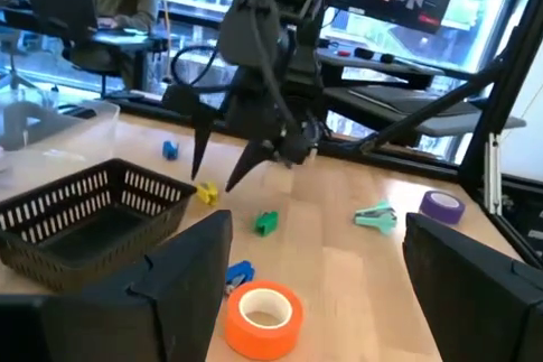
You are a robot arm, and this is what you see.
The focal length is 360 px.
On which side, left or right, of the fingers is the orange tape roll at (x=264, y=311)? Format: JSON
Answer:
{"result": "left"}
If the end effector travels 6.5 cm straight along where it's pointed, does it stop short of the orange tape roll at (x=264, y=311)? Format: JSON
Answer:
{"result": true}
